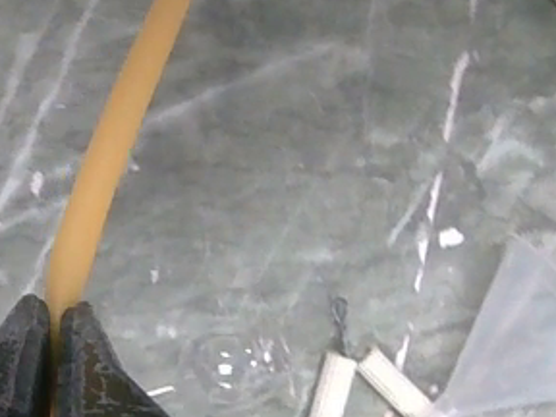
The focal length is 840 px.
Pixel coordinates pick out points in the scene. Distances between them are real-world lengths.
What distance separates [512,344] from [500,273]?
0.086ft

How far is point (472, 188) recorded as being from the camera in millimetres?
311

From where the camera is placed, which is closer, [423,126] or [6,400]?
[6,400]

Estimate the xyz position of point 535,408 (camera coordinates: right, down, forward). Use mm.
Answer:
(90, 72, 327)

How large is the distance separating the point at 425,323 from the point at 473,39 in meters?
0.099

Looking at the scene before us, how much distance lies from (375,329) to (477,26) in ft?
0.361

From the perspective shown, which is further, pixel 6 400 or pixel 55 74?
pixel 55 74

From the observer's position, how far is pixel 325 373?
0.289 metres

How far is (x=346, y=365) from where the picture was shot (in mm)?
289

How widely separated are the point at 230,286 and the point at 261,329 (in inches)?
0.73

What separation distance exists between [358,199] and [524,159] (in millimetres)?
63

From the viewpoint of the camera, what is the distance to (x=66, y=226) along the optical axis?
0.142 m

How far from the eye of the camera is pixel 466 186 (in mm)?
310

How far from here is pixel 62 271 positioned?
138 mm

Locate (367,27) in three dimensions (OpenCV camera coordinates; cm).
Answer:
(2.8, -6.0, 29.3)

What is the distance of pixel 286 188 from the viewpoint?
11.29 inches

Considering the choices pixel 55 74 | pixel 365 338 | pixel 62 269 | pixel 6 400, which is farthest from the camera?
pixel 365 338

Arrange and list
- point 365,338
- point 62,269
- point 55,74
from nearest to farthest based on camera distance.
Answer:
point 62,269, point 55,74, point 365,338

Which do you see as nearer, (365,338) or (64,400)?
(64,400)

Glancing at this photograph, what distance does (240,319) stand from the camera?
11.19 inches

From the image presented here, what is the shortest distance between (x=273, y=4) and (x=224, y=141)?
0.048m

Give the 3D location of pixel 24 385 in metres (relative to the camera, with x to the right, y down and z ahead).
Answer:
(-0.031, 0.022, 0.097)

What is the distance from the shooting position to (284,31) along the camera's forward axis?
0.283 m
